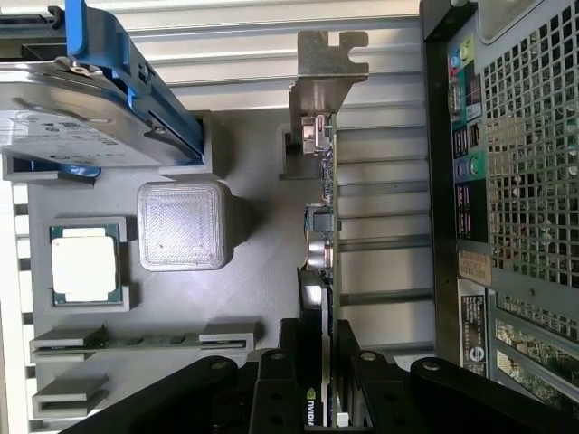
distance from camera to the grey moulded holder tray near column 258, row 298 in centimeters? Don't use digits. Twenty-five centimetres
Please determine how far apart the grey moulded holder tray near column 258, row 298 and the spot at column 493, row 14 are. (in centimeters) Don't use digits. Twenty-two centimetres
Where along the depth axis is the thin green gpu near column 320, row 231, counting from the camera in centimeters? Don't use digits. Sixteen centimetres
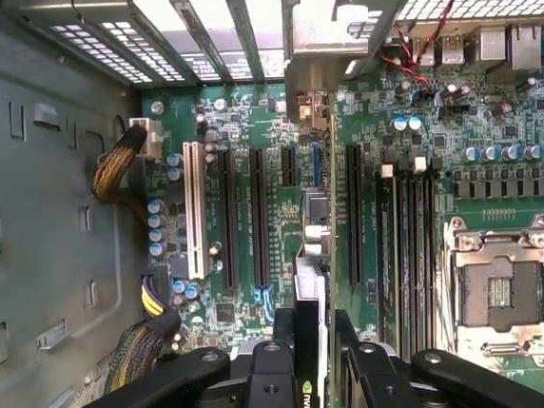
distance from camera to the green motherboard near column 255, row 126 in centimeters? Don't use digits. Twenty-four centimetres
Please determine how far apart the green motherboard near column 255, row 126 and the spot at column 438, row 234 are. (in centimeters) Don't use digits. Fourteen centimetres
Where along the depth axis is the spot at column 438, row 234, counting from the camera in centimeters? Don't use digits. Twenty-four centimetres
